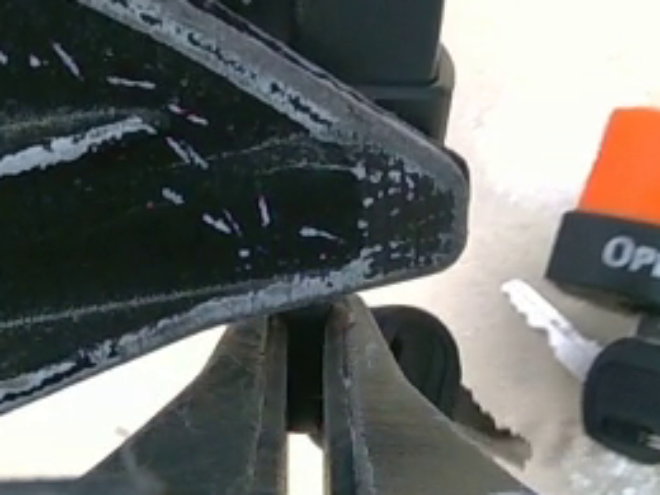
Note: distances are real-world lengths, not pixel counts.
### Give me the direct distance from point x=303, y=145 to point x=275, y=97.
0.6 cm

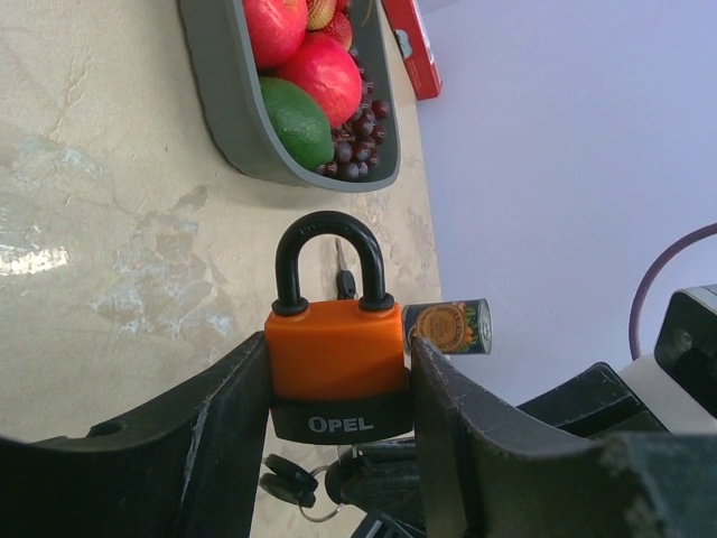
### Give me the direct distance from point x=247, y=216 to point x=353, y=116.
15.3 cm

